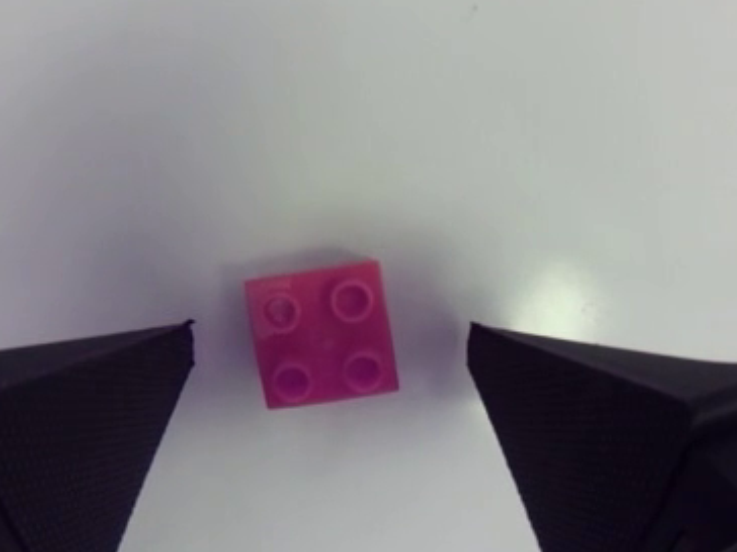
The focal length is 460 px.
Question: What's the actual width across the brick?
Answer: 3.2 cm.

